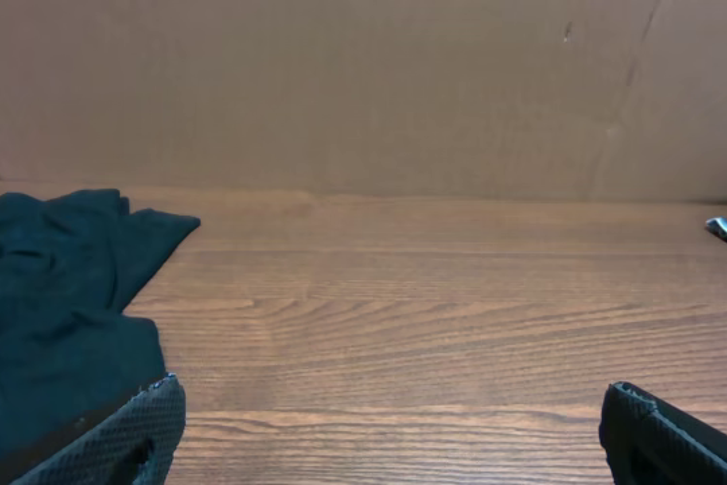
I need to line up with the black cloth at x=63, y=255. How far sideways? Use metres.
left by 0.310 m

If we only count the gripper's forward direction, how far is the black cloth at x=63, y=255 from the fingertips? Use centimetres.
28.8 cm

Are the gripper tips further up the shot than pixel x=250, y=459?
yes

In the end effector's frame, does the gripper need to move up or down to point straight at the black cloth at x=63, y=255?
down

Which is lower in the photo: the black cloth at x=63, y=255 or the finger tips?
the finger tips

